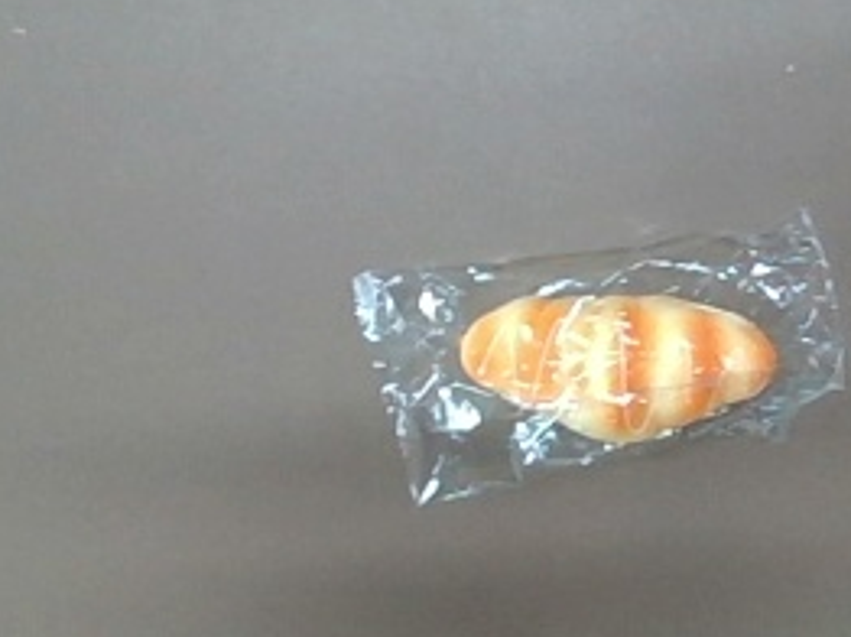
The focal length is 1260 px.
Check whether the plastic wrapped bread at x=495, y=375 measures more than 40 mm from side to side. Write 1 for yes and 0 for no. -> 1
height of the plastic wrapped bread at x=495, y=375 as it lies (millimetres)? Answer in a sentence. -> It's 32 mm tall.
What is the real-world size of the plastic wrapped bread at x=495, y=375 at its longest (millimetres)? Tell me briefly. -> 198 mm or so.
